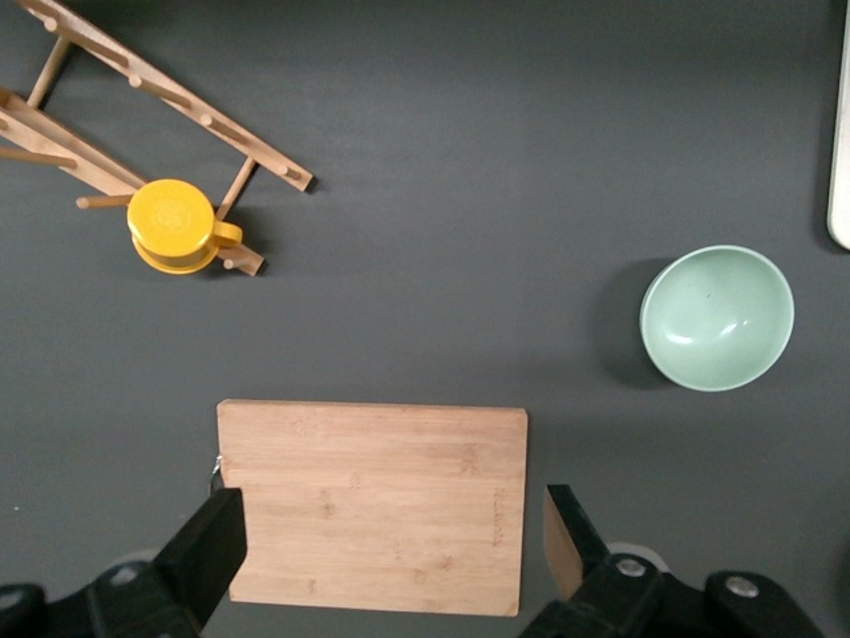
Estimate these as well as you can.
The gap between the jaw tips and the cutting board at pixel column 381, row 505 is about 0.421 m.
